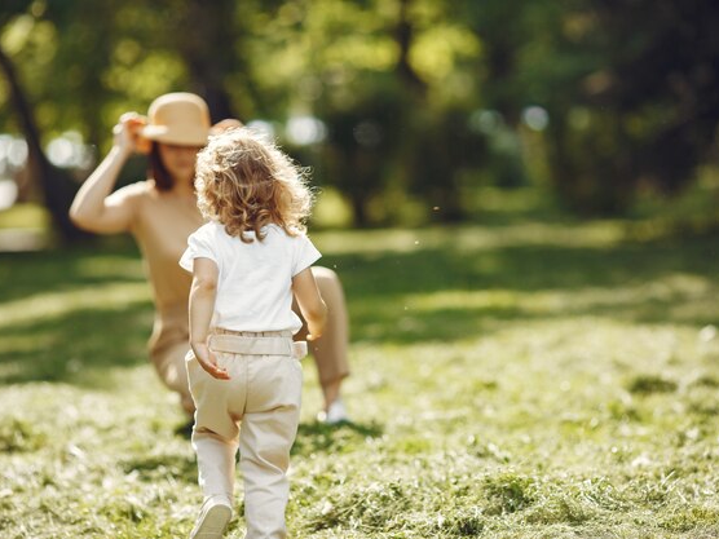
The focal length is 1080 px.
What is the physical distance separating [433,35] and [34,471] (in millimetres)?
30825

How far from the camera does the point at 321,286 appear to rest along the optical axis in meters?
5.96

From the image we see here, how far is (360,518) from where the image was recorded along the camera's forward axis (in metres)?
4.33

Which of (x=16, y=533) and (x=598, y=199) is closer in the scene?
(x=16, y=533)

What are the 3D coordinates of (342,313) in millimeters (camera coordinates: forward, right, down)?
(6066, -98, 248)

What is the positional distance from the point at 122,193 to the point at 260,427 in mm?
2493

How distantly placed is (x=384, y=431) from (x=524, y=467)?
124 cm

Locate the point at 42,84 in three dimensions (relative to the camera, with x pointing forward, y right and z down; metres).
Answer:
(25.42, -7.51, -4.37)

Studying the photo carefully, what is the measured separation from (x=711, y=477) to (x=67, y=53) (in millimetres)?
19896

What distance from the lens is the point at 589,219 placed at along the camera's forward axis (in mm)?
25229

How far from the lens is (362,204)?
969 inches

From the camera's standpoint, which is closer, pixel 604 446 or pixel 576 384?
pixel 604 446

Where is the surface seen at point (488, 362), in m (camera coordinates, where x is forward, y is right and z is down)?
(8.22, 0.98, 0.71)

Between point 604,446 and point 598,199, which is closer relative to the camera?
point 604,446

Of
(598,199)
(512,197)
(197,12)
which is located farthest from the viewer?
(512,197)

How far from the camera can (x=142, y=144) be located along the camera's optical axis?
19.7ft

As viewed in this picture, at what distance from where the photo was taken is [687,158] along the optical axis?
718 inches

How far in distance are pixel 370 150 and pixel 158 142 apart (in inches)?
705

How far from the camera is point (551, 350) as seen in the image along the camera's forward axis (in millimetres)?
8633

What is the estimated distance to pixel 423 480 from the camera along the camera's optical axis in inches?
184

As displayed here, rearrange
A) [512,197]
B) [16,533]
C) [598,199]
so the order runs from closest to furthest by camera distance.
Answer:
[16,533]
[598,199]
[512,197]

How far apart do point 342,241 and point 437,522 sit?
17.6 metres

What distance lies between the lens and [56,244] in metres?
25.3
